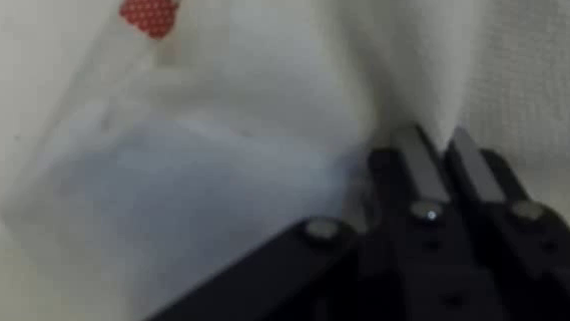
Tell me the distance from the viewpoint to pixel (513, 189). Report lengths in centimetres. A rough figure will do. The depth is 14cm.
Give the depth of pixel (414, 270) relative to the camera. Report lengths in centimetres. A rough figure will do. Close to 11cm.
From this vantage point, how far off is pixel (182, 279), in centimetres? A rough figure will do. Depth: 17cm.
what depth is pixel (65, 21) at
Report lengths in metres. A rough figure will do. I'd say 0.17m.
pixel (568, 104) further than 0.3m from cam No.
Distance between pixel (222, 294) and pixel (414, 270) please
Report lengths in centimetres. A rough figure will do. approx 3cm
